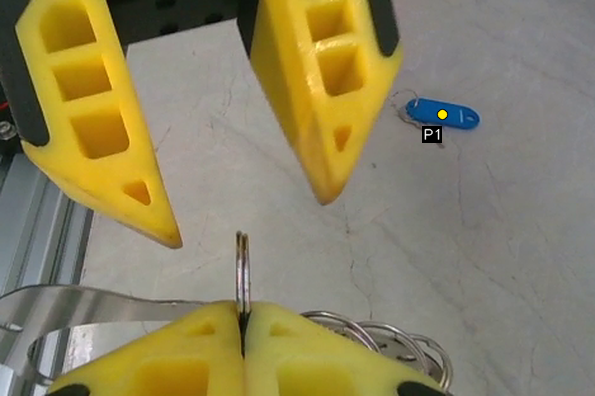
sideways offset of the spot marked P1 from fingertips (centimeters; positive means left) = -14
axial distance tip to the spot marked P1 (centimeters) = 25
